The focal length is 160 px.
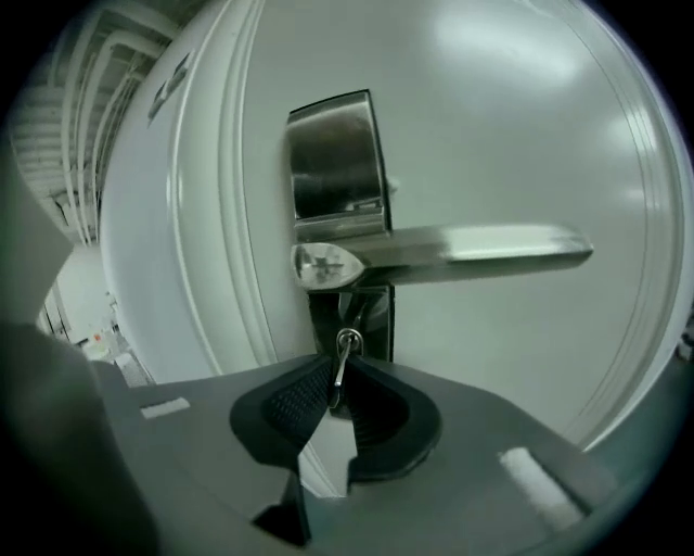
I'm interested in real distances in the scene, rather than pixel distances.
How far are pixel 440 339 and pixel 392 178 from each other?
135 millimetres

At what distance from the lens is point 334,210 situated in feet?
0.36

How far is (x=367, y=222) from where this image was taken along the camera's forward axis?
104mm

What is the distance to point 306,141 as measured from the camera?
10.2cm

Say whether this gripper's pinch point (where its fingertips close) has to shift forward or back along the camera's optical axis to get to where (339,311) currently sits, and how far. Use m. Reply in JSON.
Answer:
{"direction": "forward", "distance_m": 0.021}

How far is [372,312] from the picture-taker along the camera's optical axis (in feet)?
0.40

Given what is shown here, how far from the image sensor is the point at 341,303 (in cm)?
12.5

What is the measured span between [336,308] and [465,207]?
0.12 metres

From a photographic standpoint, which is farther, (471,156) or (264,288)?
(264,288)

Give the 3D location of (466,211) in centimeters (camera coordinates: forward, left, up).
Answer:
(9.6, -8.5, 4.6)

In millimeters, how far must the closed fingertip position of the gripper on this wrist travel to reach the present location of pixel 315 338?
43

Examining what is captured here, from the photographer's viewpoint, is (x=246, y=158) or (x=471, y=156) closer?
(x=471, y=156)

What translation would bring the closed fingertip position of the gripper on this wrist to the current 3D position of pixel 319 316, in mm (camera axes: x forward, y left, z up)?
(28, 16, 19)

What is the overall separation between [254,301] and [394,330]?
0.14m

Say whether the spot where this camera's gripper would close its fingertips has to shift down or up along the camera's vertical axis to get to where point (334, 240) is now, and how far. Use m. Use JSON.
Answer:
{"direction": "up", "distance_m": 0.077}

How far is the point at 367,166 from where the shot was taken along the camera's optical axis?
0.317 ft

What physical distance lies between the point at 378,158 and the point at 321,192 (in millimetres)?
46

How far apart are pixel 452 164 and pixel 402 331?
136 millimetres

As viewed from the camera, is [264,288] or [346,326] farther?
[264,288]

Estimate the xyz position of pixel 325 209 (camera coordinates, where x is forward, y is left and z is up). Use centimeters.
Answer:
(11.0, 1.5, 4.7)

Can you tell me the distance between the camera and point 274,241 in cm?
14.0

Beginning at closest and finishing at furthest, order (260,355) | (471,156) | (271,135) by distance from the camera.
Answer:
(471,156)
(271,135)
(260,355)

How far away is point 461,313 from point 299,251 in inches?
5.37

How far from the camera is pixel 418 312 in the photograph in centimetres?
12.5

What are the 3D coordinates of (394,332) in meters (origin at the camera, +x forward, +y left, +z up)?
(0.134, -0.041, -0.049)

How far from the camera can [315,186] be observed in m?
0.11

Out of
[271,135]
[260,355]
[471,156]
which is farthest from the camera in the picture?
[260,355]
